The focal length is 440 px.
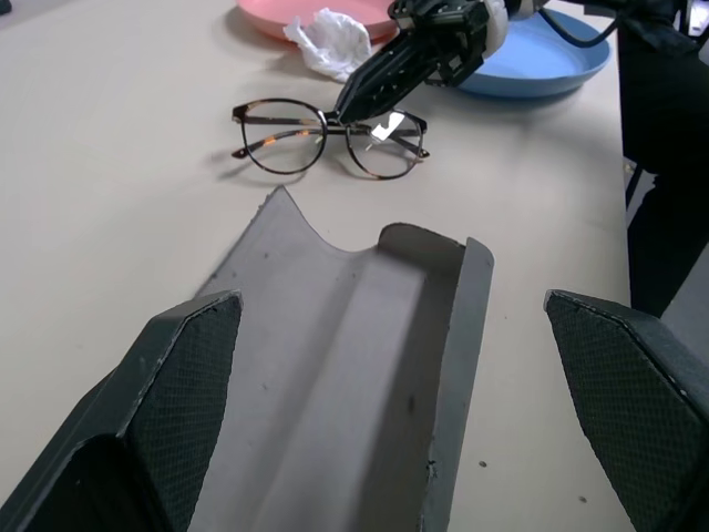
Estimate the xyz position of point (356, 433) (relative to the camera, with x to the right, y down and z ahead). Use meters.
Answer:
(0.000, 0.062, 0.166)

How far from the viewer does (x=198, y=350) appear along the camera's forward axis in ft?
0.25

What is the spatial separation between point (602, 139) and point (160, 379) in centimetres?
36.3

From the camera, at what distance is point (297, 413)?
17.0cm

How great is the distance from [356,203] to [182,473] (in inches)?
8.23

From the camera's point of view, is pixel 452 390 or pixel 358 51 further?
pixel 358 51

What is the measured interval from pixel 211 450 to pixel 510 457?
0.12 metres

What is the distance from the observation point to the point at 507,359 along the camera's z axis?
0.623 feet

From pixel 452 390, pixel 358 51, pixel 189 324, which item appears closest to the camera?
pixel 189 324

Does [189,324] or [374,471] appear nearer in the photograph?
[189,324]

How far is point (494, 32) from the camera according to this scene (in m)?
0.27

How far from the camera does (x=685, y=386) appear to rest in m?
0.06

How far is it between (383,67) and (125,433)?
26.6 centimetres

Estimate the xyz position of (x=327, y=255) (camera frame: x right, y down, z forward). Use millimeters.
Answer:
(-14, -8, 227)

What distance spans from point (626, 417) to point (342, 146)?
262mm

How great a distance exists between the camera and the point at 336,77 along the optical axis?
0.37 m

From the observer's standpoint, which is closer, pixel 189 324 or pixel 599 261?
pixel 189 324

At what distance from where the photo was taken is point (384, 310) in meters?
0.21

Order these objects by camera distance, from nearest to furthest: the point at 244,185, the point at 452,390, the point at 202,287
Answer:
the point at 452,390, the point at 202,287, the point at 244,185

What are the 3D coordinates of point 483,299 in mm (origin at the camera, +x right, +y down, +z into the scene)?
(55, 12, 189)

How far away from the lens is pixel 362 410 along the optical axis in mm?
172

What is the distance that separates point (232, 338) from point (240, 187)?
191mm

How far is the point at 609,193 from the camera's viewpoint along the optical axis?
0.28 meters
